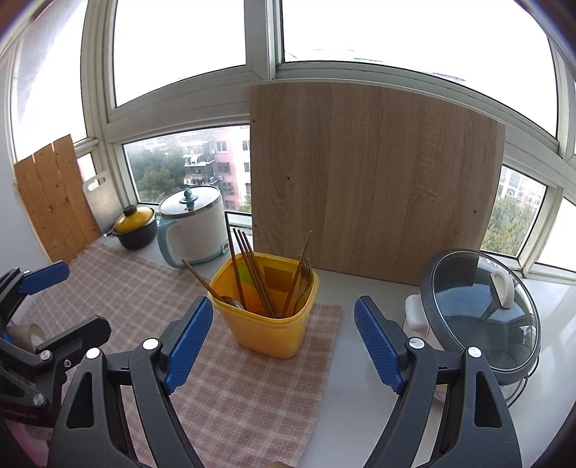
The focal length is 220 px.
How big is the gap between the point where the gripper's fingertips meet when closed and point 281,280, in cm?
23.6

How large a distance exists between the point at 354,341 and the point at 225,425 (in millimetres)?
265

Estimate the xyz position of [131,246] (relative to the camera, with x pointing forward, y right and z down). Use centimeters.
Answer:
(59.0, -49.0, 2.4)

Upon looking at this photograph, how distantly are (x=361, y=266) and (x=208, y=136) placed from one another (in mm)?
547

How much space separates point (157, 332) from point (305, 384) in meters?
0.306

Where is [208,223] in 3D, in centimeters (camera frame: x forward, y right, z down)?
(50.2, -17.9, -3.9)

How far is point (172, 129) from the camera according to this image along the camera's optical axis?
1.774 ft

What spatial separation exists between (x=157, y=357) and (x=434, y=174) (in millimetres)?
468

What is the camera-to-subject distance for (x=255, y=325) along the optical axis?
26.7 centimetres

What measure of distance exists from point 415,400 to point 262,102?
487 mm

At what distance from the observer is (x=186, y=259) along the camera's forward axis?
519mm

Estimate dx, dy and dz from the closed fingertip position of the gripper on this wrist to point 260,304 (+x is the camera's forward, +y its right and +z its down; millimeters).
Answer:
(242, -43, 77)

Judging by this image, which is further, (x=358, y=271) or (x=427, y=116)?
(x=358, y=271)

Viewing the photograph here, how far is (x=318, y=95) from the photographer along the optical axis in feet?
1.158

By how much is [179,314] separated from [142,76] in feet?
2.443

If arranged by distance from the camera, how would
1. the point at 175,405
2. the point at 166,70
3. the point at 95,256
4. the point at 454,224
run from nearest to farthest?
the point at 175,405 < the point at 454,224 < the point at 166,70 < the point at 95,256

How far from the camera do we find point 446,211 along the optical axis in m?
0.359

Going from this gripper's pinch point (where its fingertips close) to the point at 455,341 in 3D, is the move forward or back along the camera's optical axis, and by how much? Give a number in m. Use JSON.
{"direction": "forward", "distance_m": 0.054}

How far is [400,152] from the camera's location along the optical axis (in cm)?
35.0

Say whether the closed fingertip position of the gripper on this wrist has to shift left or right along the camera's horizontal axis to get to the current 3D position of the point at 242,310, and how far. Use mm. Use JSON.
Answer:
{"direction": "left", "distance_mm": 53}

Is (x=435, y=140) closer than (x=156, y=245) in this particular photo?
Yes

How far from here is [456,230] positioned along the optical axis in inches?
14.35

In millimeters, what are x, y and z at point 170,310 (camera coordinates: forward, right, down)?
(420, -248, 155)

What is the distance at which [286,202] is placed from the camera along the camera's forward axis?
476 millimetres

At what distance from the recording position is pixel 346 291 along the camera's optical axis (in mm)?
459

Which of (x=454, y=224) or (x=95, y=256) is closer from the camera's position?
(x=454, y=224)

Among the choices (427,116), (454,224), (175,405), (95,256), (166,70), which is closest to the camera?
(175,405)
